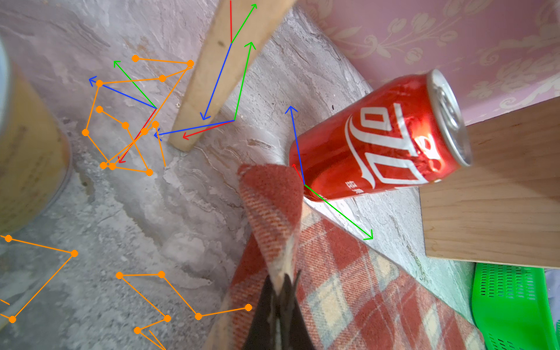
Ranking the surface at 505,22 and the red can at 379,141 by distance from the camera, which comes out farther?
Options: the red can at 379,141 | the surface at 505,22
the surface at 505,22

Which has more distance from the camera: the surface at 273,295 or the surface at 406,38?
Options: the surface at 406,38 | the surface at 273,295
the surface at 406,38

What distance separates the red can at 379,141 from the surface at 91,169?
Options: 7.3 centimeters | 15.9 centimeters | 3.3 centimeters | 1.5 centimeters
15.9 centimeters

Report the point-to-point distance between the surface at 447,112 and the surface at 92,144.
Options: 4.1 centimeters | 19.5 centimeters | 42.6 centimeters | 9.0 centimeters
19.5 centimeters

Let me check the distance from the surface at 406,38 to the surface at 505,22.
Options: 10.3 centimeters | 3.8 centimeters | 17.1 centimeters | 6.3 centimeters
10.3 centimeters

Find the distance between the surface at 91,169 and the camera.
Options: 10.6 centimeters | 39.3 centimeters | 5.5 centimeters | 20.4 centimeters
10.6 centimeters

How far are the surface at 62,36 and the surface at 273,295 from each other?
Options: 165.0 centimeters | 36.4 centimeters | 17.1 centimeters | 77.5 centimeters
17.1 centimeters

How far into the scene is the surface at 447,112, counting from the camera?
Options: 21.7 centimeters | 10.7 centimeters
10.7 centimeters

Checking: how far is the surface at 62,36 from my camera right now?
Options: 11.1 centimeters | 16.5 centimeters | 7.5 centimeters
11.1 centimeters

